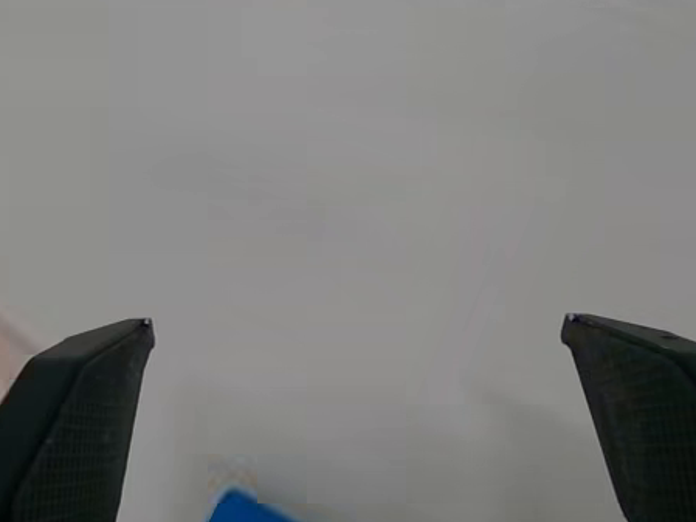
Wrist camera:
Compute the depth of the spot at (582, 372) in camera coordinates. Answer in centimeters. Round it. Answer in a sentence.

Measured from the camera, the spot at (582, 372) is 10 centimeters away.

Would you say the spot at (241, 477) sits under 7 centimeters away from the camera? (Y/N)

N

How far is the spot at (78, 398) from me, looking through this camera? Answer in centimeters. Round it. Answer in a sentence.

The spot at (78, 398) sits 7 centimeters from the camera.

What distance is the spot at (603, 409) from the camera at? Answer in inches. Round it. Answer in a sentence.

The spot at (603, 409) sits 4 inches from the camera.

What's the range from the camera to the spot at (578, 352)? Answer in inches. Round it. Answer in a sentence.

The distance from the camera to the spot at (578, 352) is 4 inches.

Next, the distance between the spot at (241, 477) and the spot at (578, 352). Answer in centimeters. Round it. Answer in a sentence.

The vector from the spot at (241, 477) to the spot at (578, 352) has a length of 8 centimeters.

